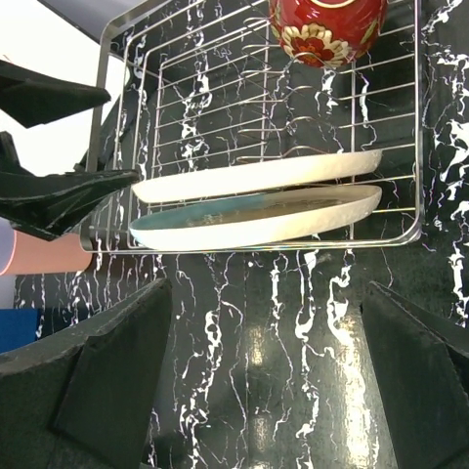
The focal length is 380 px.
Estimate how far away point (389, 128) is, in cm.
38.8
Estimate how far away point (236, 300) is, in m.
0.465
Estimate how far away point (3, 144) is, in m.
0.296
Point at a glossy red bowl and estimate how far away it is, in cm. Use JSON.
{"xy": [325, 33], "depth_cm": 33.5}
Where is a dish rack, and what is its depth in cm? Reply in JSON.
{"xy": [223, 100], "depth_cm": 52.2}
